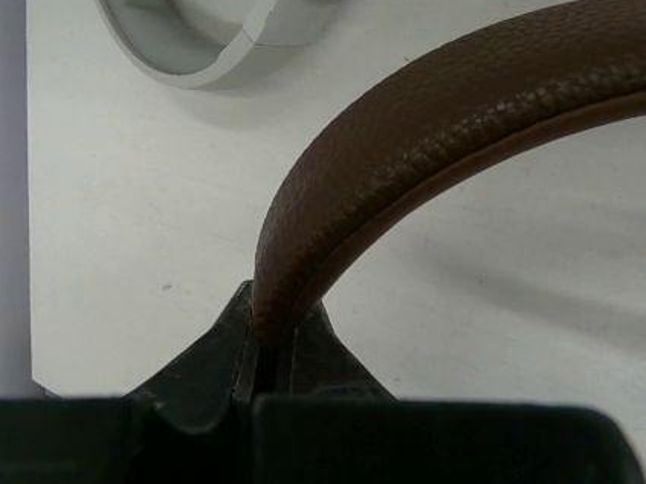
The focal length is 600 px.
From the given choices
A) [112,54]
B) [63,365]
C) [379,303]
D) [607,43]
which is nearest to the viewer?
[607,43]

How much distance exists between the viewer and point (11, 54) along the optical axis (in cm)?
45.1

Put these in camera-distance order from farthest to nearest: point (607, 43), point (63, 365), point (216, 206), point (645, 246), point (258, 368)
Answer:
point (63, 365)
point (216, 206)
point (645, 246)
point (258, 368)
point (607, 43)

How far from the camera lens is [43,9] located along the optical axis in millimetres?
414

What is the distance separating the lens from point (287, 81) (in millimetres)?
319

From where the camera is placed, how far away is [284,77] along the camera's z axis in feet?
1.046

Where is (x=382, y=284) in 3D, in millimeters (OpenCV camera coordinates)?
(31, 22, 311)

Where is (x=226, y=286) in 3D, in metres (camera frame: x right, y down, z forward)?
(-0.060, 0.027, 0.370)

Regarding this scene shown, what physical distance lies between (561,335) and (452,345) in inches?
2.03

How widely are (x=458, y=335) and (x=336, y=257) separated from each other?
21.6 cm

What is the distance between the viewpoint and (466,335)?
0.960ft

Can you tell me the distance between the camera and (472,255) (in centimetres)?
28.3

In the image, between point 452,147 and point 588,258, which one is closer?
point 452,147

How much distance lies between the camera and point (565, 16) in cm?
8.7

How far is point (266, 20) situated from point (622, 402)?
221 millimetres

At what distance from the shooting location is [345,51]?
29.8 cm

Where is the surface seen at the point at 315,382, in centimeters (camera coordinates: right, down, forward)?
(-0.1, 2.0, 8.6)

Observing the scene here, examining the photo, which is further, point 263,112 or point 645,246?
point 263,112

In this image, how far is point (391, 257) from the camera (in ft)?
1.002

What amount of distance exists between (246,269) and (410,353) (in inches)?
4.33

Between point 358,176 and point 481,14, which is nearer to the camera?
point 358,176

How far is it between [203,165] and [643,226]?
236 mm

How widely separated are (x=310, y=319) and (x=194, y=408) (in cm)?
4.2
